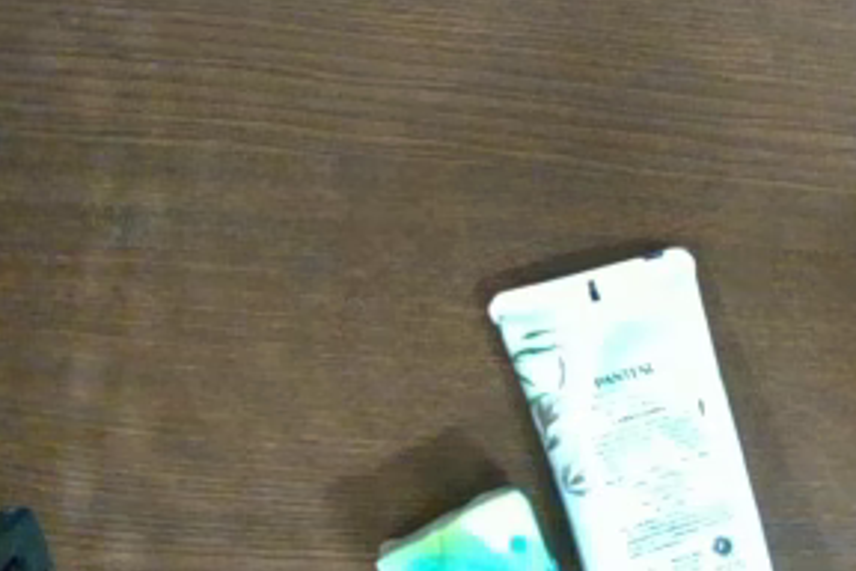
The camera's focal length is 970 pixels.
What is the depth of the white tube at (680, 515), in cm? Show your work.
Real size ≈ 5.9 cm
Edge pixels: (577, 542), (749, 497)
Apparent size = √((749 − 577)² + (542 − 497)²) = 178 px
Distance = focal length × real size ÷ apparent size = 970 × 5.9 ÷ 178 = 32.2 cm
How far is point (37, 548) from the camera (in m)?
0.092
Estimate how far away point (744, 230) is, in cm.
37.3
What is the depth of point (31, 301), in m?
0.341
